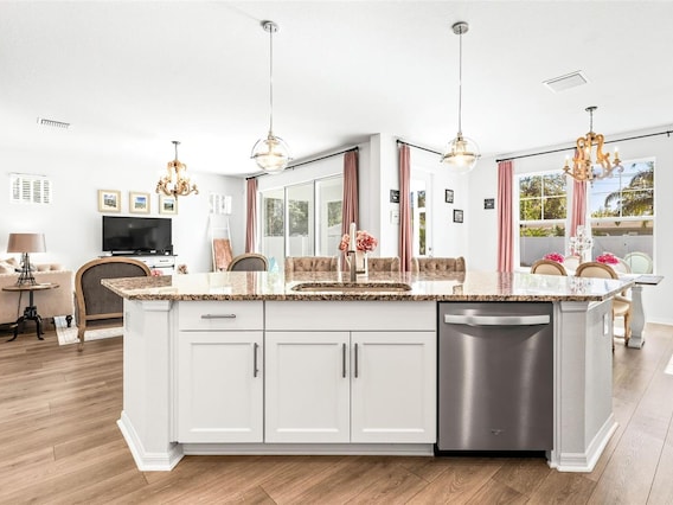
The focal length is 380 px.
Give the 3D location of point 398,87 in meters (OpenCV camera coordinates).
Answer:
(0.64, -1.70, 3.91)

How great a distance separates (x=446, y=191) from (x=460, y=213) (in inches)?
22.7

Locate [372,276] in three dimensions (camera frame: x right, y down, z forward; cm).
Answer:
(27, 18, 281)

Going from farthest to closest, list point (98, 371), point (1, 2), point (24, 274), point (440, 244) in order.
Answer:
point (440, 244), point (24, 274), point (98, 371), point (1, 2)

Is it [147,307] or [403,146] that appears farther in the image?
[403,146]

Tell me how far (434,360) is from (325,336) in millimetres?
570

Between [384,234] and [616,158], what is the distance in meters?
2.96

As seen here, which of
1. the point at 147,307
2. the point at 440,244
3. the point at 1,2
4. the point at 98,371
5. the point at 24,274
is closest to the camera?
the point at 147,307

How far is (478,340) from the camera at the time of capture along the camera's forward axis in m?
1.90

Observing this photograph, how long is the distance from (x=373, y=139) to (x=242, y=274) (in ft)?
11.5

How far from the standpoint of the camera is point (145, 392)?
77.6 inches

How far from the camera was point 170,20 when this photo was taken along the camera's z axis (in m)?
2.81

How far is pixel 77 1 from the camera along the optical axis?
2.63 metres

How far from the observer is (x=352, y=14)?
271 centimetres

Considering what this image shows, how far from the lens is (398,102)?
14.2 ft

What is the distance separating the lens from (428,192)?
21.5 ft

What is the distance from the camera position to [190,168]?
27.2ft

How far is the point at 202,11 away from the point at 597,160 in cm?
426

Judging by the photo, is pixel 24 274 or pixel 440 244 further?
pixel 440 244

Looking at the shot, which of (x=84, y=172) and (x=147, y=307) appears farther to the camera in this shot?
(x=84, y=172)

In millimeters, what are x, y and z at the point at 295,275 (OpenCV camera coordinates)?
(-306, 176, 2917)

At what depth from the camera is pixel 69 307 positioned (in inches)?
205

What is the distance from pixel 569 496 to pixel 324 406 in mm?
1181
